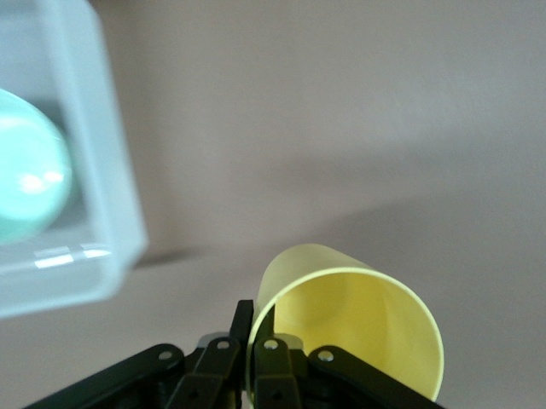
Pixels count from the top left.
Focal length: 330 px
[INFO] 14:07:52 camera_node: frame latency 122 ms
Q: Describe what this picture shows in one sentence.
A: A black gripper is at the rim of a pale yellow cup on a plain greyish surface, with a translucent plastic bin holding a rounded mint-green object at the left.
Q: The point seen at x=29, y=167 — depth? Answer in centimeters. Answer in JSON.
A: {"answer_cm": 29.2}
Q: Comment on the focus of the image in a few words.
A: Soft and slightly blurry
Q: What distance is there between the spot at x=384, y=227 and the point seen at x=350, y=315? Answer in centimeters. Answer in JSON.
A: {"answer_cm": 13.9}
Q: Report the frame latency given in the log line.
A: 122 ms
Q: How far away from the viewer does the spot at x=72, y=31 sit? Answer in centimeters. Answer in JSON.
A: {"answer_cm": 21.2}
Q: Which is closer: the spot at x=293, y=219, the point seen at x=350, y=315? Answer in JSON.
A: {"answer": "point seen at x=350, y=315"}
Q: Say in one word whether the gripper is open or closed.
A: Closed
